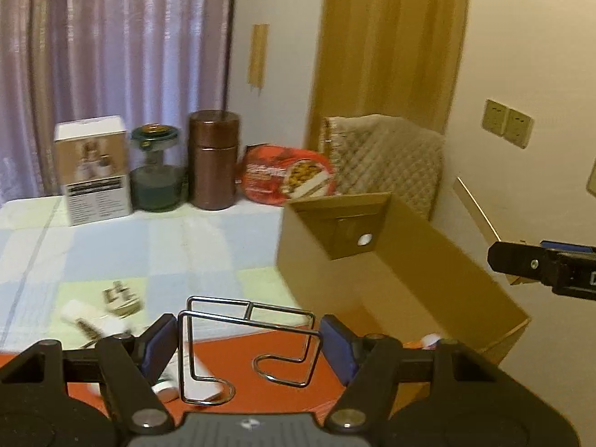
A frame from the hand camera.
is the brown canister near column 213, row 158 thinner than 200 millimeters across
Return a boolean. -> True
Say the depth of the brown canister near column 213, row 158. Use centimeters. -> 67.3 centimeters
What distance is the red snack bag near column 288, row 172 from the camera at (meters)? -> 0.734 meters
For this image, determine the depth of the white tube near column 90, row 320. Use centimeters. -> 42.5 centimeters
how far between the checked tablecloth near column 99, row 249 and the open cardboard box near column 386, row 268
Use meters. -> 0.531 meters
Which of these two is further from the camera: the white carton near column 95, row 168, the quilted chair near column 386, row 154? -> The quilted chair
